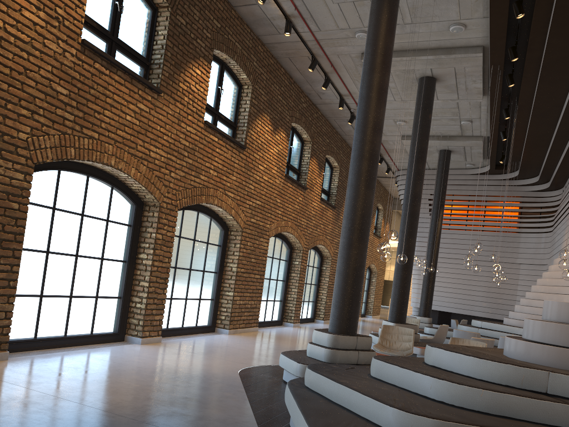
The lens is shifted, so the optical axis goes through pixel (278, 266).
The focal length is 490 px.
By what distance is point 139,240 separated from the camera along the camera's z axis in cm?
781

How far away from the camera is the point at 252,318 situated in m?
11.3

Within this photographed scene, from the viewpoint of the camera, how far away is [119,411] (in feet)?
13.8

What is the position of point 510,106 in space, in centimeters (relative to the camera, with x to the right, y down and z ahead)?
(552, -380, 1164)

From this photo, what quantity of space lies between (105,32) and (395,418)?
6161 millimetres

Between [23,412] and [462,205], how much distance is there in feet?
60.1

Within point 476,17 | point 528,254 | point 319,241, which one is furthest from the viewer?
point 528,254

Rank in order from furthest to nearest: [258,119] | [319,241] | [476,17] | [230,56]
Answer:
[319,241] → [258,119] → [230,56] → [476,17]

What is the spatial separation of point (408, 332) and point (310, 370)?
4.43 m

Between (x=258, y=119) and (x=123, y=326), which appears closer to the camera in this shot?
(x=123, y=326)

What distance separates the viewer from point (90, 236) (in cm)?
694

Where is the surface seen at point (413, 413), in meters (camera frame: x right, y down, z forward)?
(0.90, 0.98, 3.26)

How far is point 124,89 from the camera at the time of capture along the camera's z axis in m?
6.70

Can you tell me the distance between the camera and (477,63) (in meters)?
9.60

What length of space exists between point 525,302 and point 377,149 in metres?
7.93

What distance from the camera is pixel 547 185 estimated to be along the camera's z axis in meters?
16.1

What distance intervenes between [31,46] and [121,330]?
4.13 metres

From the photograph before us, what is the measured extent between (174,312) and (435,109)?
27.8 feet

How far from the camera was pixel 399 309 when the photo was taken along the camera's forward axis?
33.9ft

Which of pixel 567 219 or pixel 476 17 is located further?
pixel 567 219

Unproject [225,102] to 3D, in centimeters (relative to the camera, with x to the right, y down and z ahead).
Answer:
(-105, -325, 970)

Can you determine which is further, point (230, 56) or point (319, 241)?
point (319, 241)

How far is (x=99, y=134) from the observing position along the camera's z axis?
21.0 feet
